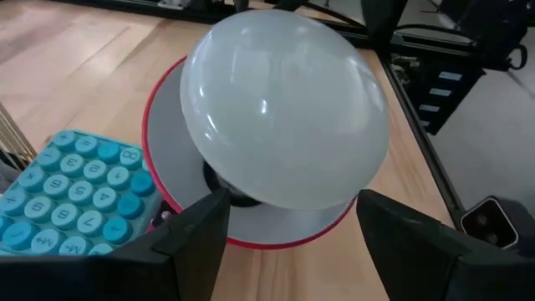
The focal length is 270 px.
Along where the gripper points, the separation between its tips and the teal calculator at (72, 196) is 84 mm.
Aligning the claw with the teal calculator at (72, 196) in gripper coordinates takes 161 mm to the left and 46 mm down.
